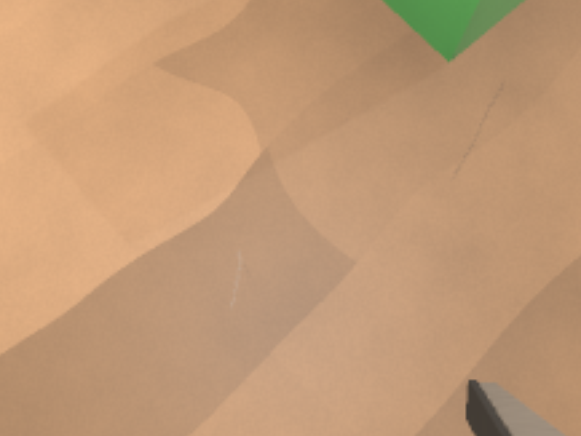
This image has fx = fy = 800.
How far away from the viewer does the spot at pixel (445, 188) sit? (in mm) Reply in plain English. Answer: Around 186 mm.
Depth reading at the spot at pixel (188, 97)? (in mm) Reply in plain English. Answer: Close to 190 mm.
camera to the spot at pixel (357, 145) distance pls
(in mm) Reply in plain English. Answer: Roughly 188 mm from the viewpoint.
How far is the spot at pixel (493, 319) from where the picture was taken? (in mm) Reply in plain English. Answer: The depth is 176 mm.
